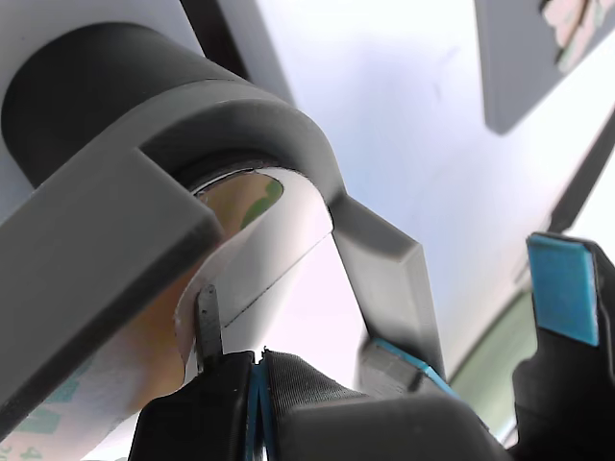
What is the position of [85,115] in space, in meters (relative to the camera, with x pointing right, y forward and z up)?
(-0.042, 0.111, 0.024)

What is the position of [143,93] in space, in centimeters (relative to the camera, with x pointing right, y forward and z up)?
(-3.0, 10.8, 2.6)

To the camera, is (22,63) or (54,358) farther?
(22,63)

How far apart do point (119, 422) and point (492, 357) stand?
1.391 feet

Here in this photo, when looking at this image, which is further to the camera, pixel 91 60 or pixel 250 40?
pixel 250 40

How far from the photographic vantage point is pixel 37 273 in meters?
0.086

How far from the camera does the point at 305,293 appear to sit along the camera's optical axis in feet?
0.453

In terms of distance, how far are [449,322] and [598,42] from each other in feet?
0.734

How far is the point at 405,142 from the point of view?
0.995 feet

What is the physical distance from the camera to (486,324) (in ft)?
1.658

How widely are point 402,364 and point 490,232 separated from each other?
0.288 meters

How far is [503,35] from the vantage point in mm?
310

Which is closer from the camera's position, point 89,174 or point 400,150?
point 89,174

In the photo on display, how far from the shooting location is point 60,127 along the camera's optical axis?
0.376ft

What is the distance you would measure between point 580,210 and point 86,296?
0.491 meters

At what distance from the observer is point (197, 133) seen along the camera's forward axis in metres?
0.104

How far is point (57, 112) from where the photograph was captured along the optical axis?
0.382ft

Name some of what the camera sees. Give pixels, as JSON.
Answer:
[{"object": "protective film", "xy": [274, 241]}]
